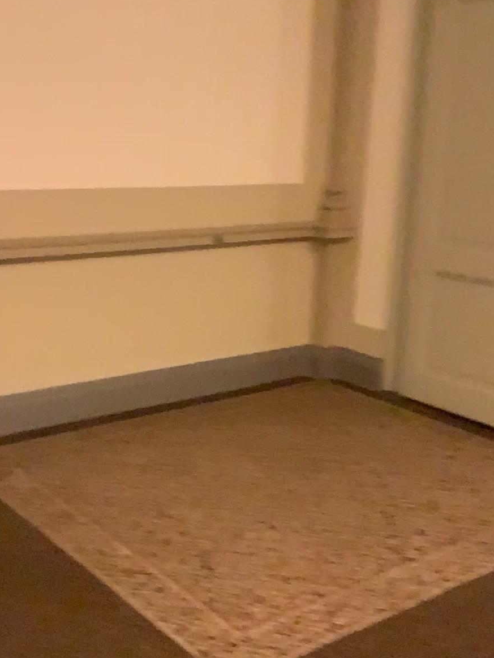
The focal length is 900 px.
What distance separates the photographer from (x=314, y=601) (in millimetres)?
2776

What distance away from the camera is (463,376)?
4497 mm

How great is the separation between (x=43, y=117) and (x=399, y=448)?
2.20 metres

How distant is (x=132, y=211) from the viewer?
14.7ft

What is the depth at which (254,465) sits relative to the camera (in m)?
3.88

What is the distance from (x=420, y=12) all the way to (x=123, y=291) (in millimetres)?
1995

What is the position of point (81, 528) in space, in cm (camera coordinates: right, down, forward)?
(-60, 72, 322)

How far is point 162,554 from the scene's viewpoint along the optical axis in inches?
120

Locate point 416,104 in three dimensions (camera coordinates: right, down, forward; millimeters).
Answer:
(840, -1109, 4539)

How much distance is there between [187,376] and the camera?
4823mm

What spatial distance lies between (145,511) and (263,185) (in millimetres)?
2237

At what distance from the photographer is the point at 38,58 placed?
13.2 ft

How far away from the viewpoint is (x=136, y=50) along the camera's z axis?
4.33 m

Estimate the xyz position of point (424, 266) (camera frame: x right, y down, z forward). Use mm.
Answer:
(904, -318, 4619)

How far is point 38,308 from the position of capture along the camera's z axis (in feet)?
14.0

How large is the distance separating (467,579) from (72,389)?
2254 mm
